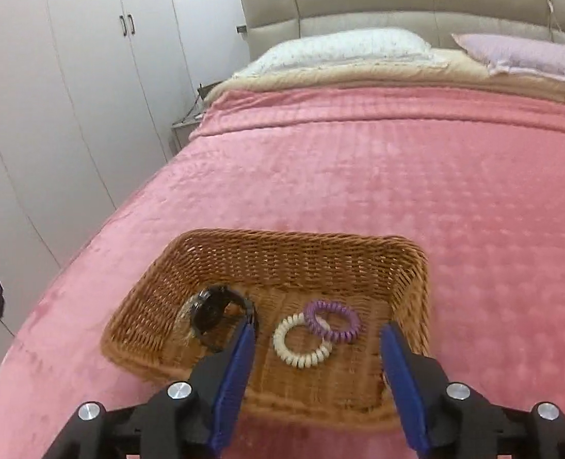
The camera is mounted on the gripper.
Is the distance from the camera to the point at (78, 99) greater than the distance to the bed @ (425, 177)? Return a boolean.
True
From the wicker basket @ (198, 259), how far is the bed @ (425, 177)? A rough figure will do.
~39 cm.
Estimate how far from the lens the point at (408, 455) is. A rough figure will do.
~18 cm.
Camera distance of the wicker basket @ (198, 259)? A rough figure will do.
~38 cm.
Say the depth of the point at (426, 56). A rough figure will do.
~89 cm.
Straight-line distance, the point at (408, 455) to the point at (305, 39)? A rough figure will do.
~131 cm.
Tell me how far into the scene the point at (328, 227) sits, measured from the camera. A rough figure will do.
~44 cm.
